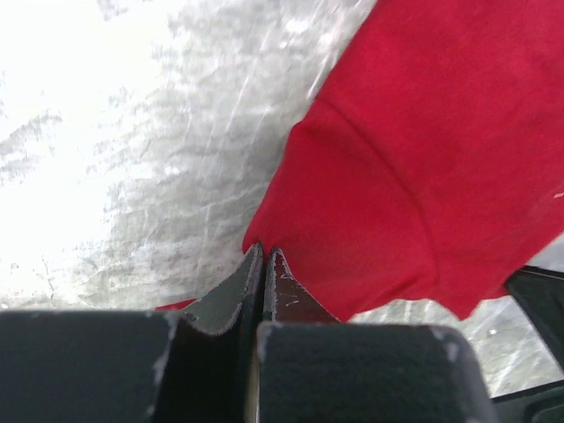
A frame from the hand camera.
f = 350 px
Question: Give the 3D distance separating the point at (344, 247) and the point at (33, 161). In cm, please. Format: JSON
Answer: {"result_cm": 16.5}

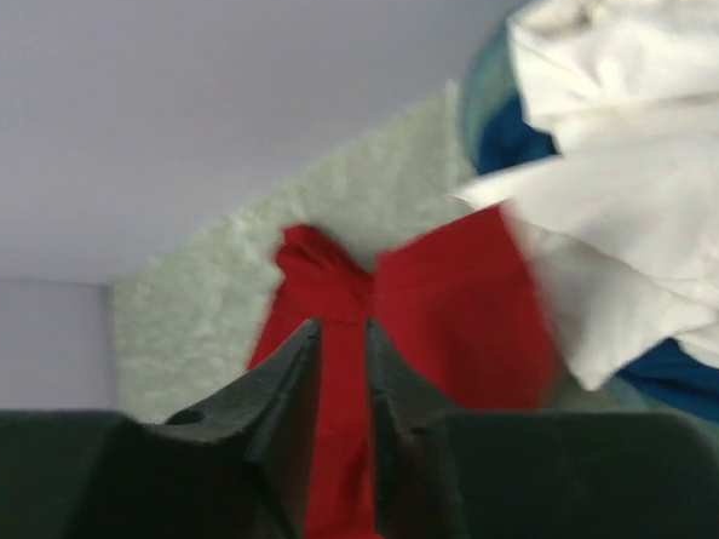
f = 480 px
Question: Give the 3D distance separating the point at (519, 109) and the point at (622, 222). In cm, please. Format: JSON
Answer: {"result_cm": 13.7}

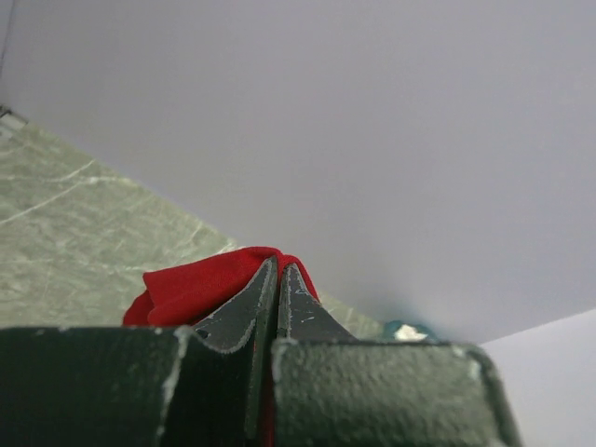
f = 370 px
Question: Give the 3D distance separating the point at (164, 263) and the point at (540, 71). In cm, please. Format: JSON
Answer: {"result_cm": 64.8}

